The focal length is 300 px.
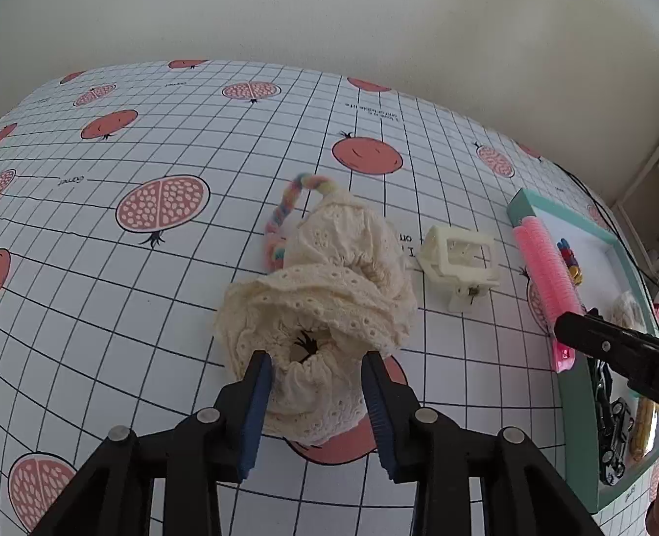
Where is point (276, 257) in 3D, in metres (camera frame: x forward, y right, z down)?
(0.172, -0.030, -0.006)

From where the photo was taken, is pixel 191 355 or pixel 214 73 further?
pixel 214 73

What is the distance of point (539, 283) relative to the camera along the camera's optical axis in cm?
16.0

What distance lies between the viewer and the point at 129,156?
20.9 centimetres

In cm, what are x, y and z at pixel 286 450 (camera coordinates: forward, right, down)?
(11.7, -1.8, 8.2)

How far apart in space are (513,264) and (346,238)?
0.566 ft

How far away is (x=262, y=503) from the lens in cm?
10.0

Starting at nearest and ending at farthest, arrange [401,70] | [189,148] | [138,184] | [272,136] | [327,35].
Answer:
[138,184] < [189,148] < [272,136] < [327,35] < [401,70]

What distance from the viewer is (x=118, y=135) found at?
224mm

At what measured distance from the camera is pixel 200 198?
0.630 feet

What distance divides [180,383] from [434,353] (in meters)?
0.136

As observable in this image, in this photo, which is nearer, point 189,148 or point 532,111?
point 189,148

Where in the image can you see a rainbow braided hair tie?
(286, 210)

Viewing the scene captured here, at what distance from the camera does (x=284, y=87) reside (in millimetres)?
324

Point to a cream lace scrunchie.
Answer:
(325, 299)

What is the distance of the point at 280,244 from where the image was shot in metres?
0.179

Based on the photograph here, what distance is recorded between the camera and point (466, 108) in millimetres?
427

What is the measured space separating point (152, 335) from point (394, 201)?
19.1 cm

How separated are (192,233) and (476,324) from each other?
190 mm
